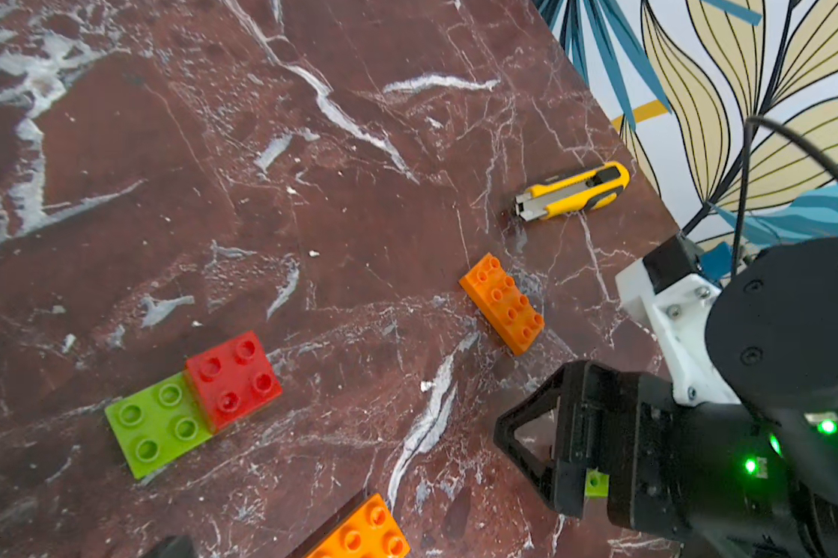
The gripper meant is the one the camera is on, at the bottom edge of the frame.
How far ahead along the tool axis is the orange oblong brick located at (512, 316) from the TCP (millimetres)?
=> 233 mm
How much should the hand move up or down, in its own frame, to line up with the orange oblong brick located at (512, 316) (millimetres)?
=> Down 95 mm
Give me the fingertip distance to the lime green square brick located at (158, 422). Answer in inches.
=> 7.0 in
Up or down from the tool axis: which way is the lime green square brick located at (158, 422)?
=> Down
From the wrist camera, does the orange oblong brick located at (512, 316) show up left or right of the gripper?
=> Right
